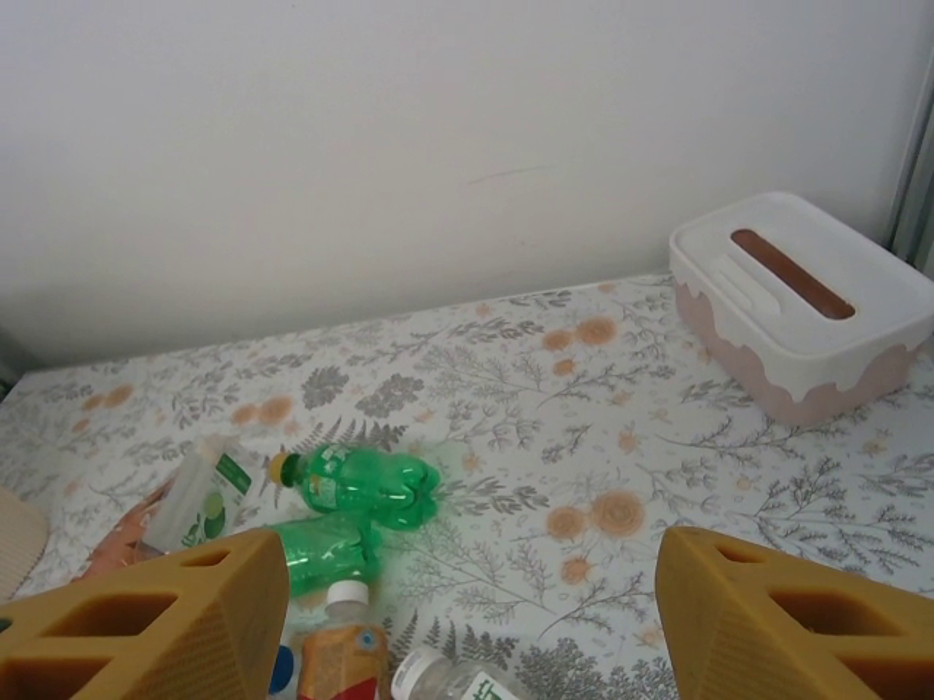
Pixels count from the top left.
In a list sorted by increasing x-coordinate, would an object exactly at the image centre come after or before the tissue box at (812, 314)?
before
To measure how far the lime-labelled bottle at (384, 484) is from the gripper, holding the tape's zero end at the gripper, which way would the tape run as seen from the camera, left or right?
left
